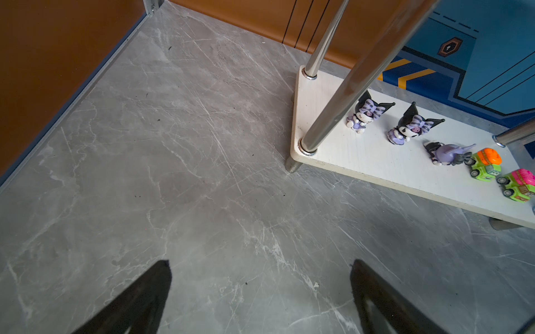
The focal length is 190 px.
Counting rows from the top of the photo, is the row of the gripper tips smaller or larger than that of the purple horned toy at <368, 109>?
larger
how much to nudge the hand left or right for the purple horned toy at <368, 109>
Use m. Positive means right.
0.158
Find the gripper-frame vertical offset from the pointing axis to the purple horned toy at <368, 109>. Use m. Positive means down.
-0.030
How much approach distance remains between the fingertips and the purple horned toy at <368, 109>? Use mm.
219
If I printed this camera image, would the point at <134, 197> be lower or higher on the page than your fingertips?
higher
